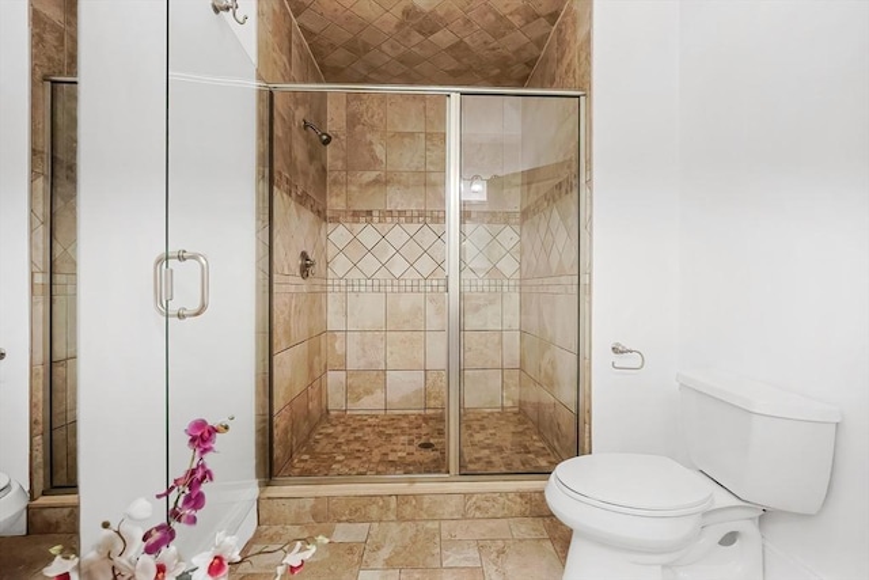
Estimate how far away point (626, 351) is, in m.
1.89
